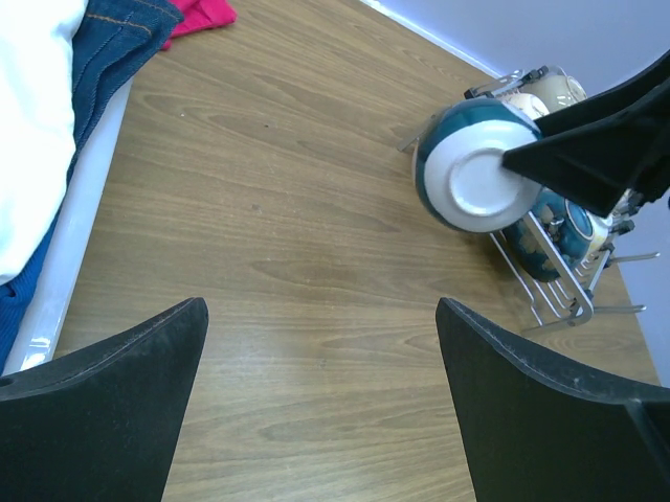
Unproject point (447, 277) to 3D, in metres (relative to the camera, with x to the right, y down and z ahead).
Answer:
(0.132, 0.026, 0.493)

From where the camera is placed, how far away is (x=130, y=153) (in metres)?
0.333

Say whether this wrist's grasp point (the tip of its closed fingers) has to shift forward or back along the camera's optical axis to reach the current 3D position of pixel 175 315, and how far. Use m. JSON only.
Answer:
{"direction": "back", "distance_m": 0.025}

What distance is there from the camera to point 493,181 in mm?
319

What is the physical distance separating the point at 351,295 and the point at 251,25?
1.077 ft

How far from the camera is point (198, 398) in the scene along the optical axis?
29.4 cm

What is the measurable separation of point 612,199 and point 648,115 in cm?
5.5

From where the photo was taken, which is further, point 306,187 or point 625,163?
point 306,187

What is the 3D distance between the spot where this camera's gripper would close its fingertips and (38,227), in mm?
132

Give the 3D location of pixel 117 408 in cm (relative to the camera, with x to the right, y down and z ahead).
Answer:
(-4.9, 3.4, 9.1)

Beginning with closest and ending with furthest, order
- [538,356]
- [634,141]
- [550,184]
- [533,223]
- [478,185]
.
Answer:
[538,356]
[634,141]
[550,184]
[478,185]
[533,223]

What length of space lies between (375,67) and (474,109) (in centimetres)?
30.2

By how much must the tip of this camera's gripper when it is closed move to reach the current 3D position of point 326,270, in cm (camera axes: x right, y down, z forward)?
(-0.5, -0.5, 24.9)

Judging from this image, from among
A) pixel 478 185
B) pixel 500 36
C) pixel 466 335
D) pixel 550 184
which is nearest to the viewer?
pixel 466 335

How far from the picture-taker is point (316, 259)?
0.396m

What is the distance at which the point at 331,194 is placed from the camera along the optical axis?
0.438m

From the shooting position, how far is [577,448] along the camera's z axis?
0.207 ft

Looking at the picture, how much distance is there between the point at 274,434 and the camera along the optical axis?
0.314 meters

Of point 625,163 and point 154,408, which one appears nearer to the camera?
point 154,408

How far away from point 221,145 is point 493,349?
34.6cm

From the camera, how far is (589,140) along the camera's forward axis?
0.263 meters

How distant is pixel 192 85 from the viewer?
390 millimetres

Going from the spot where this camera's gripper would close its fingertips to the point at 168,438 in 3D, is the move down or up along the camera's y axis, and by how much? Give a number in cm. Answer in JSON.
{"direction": "down", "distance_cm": 3.4}

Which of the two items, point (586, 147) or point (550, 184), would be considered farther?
point (550, 184)

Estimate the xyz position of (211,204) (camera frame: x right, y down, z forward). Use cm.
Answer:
(-10.9, -4.5, 35.6)

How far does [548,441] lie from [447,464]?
369 millimetres
